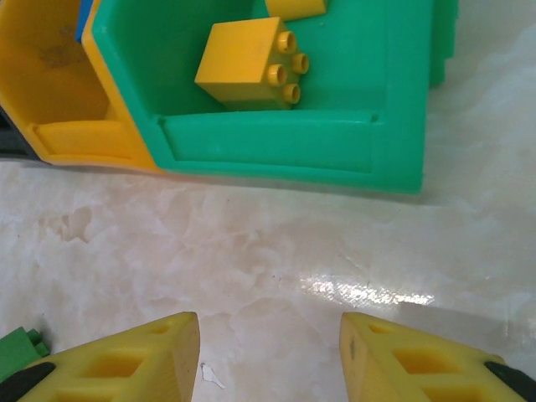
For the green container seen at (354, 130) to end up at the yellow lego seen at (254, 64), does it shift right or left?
Left.
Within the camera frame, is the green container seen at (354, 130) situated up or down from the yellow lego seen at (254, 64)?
Down.
